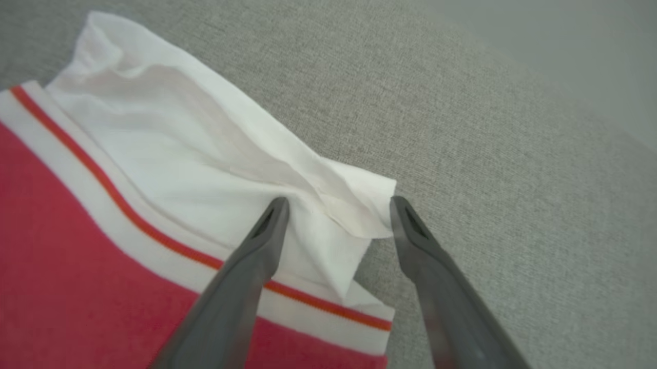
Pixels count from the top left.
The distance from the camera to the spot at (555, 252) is 141 millimeters.
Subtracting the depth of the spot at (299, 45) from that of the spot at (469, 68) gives 35 millimeters.
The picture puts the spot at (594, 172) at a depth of 170 millimeters.
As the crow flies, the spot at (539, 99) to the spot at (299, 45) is 172 millimeters.
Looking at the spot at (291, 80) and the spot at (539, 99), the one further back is the spot at (539, 99).
